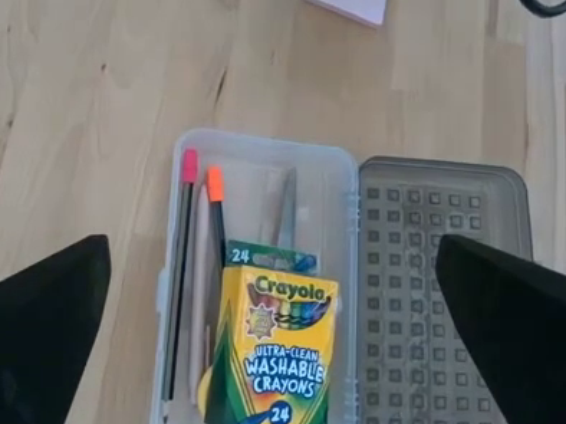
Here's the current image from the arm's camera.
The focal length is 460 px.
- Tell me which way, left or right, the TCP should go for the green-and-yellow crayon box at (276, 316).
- Right, no doubt.
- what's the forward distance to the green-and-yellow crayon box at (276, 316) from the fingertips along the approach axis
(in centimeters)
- Close to 14.0 cm.
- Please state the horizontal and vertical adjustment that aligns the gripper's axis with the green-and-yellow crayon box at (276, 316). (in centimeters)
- It's 1.7 cm right and 11.5 cm down in the gripper's frame.
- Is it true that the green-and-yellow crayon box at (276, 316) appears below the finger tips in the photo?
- Yes.
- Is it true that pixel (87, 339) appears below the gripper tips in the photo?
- Yes.
